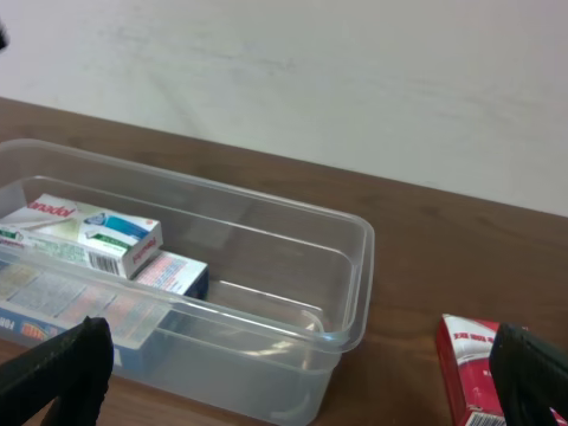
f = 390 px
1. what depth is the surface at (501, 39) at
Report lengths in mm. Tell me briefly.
Depth: 473mm.
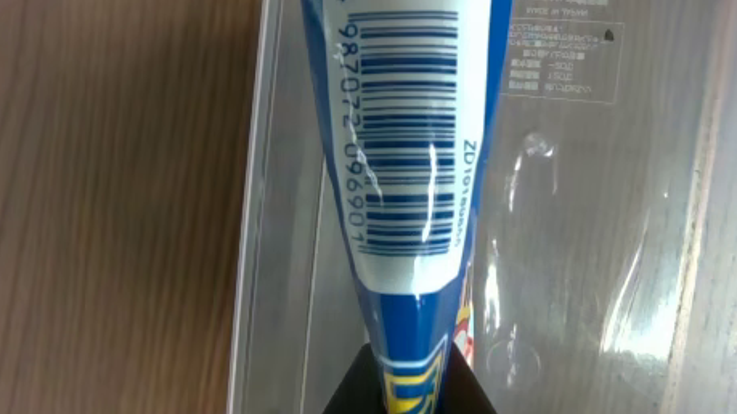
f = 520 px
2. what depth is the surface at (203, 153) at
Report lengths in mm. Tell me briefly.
Depth: 233mm.
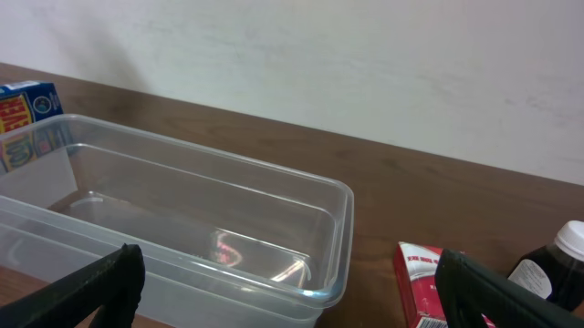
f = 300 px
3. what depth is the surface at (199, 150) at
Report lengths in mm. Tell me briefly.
Depth: 313mm.
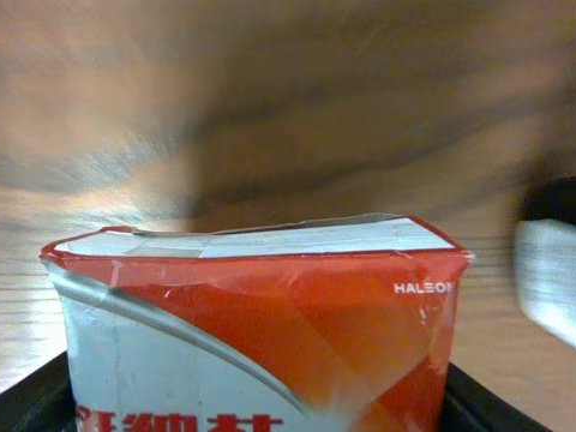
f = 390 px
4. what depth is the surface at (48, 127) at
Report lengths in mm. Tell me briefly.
Depth: 121mm.
